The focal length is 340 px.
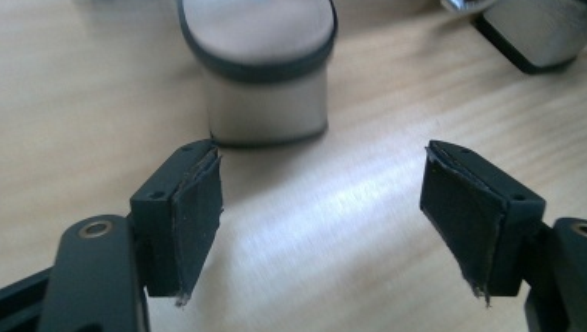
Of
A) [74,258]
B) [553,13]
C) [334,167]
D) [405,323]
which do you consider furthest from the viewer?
[553,13]

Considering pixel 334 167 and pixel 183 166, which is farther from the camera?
pixel 334 167

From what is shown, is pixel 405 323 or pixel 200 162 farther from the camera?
pixel 405 323

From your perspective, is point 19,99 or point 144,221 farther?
point 19,99

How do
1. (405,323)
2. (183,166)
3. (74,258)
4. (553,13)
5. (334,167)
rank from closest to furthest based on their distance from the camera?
1. (74,258)
2. (183,166)
3. (405,323)
4. (334,167)
5. (553,13)

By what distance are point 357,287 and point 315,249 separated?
2.0cm

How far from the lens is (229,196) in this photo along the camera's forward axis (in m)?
0.134

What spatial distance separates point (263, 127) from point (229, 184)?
0.027m

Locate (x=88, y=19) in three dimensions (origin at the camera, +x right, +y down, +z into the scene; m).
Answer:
(-0.106, -0.076, 0.176)

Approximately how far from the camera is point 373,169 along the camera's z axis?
0.484 ft

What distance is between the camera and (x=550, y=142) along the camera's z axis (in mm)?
166

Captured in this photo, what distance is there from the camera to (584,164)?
16.1cm

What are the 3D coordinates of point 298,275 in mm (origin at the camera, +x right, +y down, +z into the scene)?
(2, 40, 121)

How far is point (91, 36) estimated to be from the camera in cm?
17.0

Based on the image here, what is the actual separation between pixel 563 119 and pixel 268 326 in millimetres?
184

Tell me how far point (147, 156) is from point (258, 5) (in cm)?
7.5

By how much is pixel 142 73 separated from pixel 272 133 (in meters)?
0.074

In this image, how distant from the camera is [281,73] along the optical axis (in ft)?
0.335

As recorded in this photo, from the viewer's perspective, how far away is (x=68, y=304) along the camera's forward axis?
0.053 metres

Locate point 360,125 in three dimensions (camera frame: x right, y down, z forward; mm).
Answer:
(32, -19, 159)

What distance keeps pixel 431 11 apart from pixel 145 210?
8.40 inches

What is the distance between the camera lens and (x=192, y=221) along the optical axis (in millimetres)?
84

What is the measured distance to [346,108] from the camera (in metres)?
0.163
